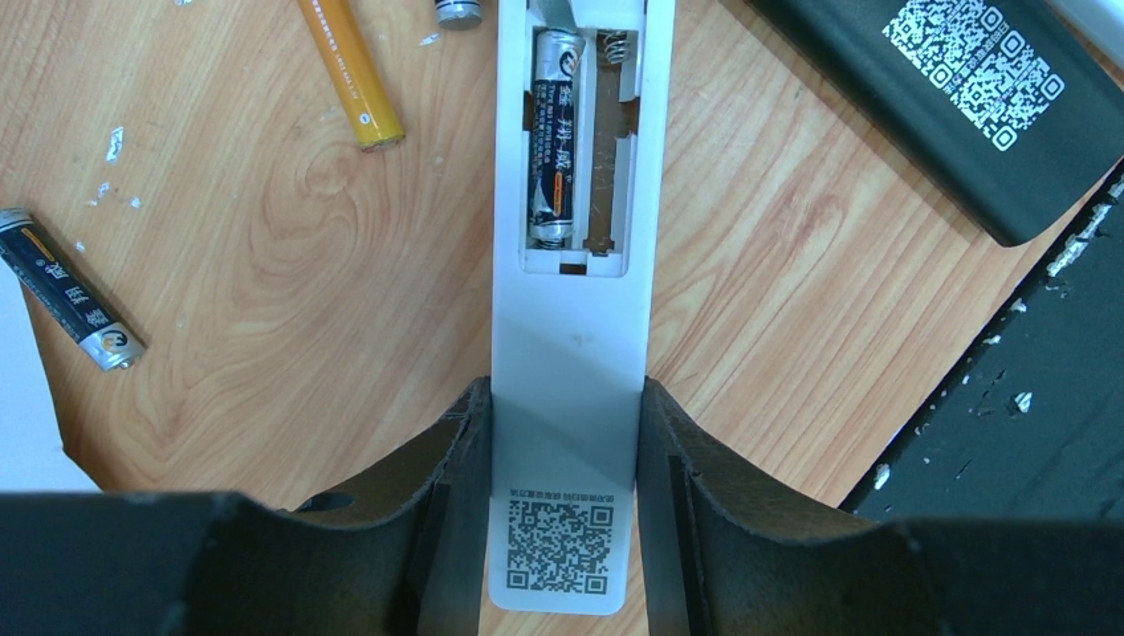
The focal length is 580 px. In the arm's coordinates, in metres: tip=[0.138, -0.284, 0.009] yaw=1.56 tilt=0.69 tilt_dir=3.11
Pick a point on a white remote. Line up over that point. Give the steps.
White remote: at (570, 325)
Where the gripper would land: (566, 390)
Offset right in the picture ≈ 0.001 m
Offset up in the picture ≈ 0.022 m
Picture right, in the arm's axes = (cos(yaw), sin(yaw)) = (cos(1.56), sin(1.56)) = (0.011, 1.000)
Picture up, in the arm's axes = (-sin(yaw), cos(yaw)) = (-1.000, 0.011)
Move = offset right × picture right + offset up × picture up = 0.001 × (0.011, 1.000) + 0.022 × (-1.000, 0.011) = (-0.022, 0.001) m
Target = tip + move = (0.138, -0.284) + (-0.022, 0.001) = (0.116, -0.283) m
Distance to move = √((-0.022)² + 0.001²) = 0.022 m
Lined up before moving (within 0.02 m)? 0.022 ≥ 0.02, so no
